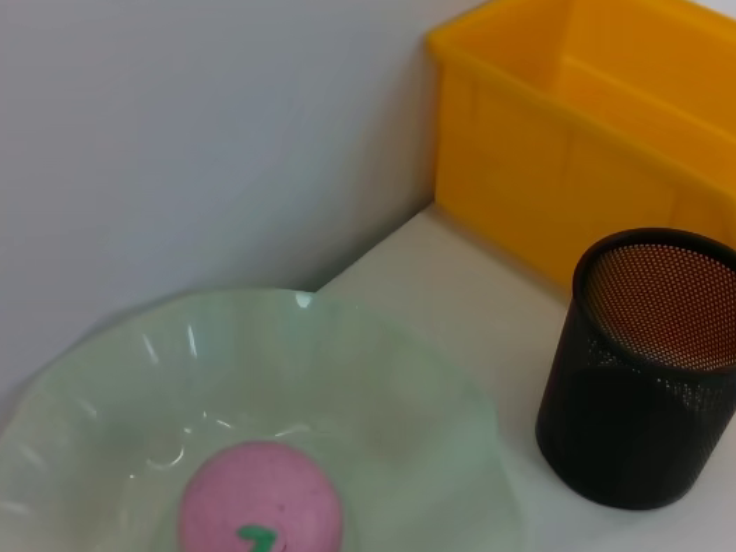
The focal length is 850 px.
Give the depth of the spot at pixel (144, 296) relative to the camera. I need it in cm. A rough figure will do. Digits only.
40

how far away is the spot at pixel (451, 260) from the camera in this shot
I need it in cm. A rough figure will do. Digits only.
51

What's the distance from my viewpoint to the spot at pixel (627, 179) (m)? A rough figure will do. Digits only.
0.41

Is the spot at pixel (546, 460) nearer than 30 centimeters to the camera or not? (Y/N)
N

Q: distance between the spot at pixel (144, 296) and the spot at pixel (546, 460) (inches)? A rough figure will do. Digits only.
8

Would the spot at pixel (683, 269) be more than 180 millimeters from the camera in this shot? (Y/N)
Y

